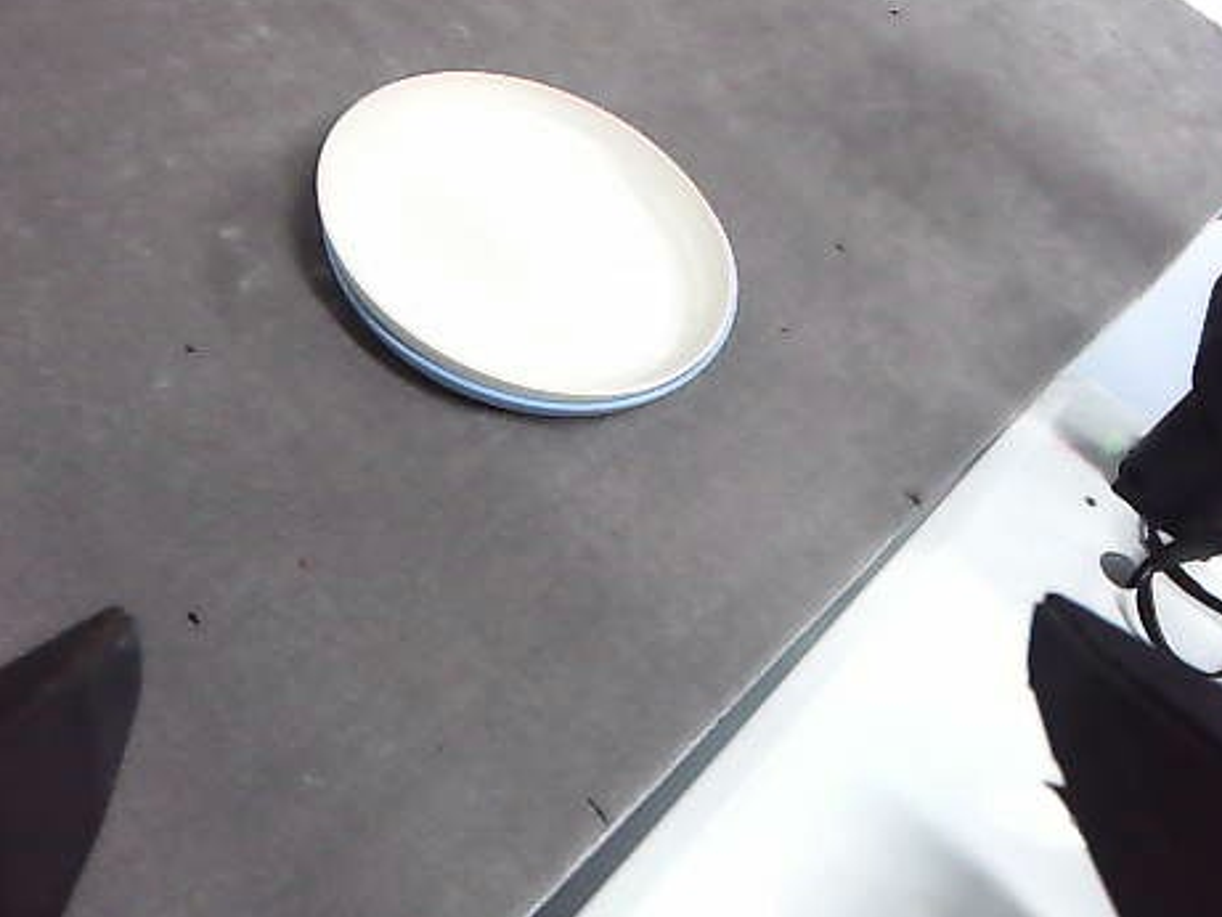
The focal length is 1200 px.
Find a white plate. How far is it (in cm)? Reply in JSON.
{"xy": [520, 237], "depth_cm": 58.5}
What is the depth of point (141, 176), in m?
0.55
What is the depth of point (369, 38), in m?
0.67
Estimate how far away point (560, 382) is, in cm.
53.1
